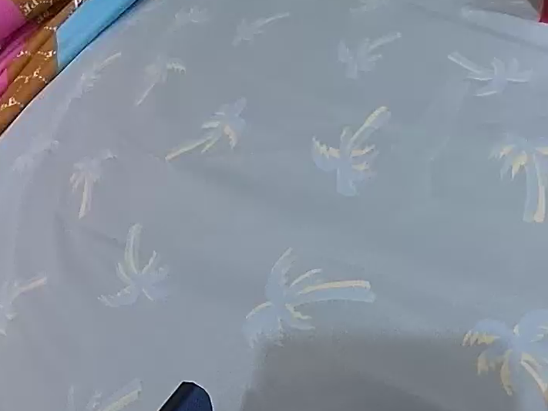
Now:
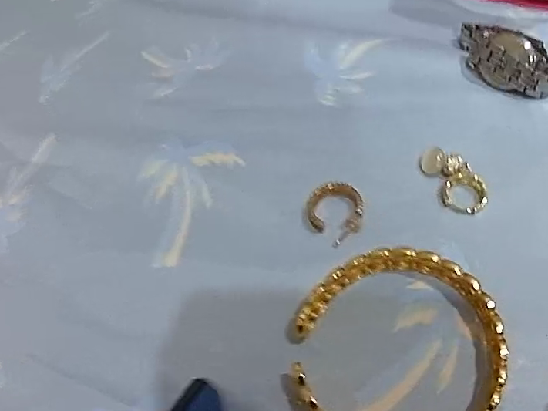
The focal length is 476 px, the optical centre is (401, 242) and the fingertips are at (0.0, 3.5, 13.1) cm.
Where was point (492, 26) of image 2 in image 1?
out of view
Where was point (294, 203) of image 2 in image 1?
out of view
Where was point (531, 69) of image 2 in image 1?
out of view
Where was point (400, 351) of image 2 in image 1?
out of view
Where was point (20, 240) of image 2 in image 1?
[373, 187]
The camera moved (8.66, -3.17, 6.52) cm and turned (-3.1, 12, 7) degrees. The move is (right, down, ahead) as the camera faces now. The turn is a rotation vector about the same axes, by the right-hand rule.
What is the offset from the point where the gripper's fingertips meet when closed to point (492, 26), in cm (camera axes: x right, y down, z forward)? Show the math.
Match in image 1: out of view, so can't triangulate
Depth by eye ≈ 19.0 cm
Right of the camera ≈ 4.0 cm
Down from the camera ≈ -9.4 cm
Offset = (right, down, depth) − fingertips = (4.0, -9.4, 19.0) − (0.0, 3.5, 13.1) = (4.0, -12.9, 5.9) cm
Would closing now pinch that exact spot? no
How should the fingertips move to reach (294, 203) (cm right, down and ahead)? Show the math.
Match in image 1: out of view, so can't triangulate
Depth by eye ≈ 15.1 cm
Right of the camera = (x − centre x) × depth ÷ focal length = (294 − 401) × 15.1 ÷ 476 = -3.4 cm
Down from the camera = (y − centre y) × depth ÷ focal length = (203 − 242) × 15.1 ÷ 476 = -1.2 cm
Offset = (right, down, depth) − fingertips = (-3.4, -1.2, 15.1) − (0.0, 3.5, 13.1) = (-3.4, -4.7, 2.0) cm
Would closing now pinch that exact spot? no
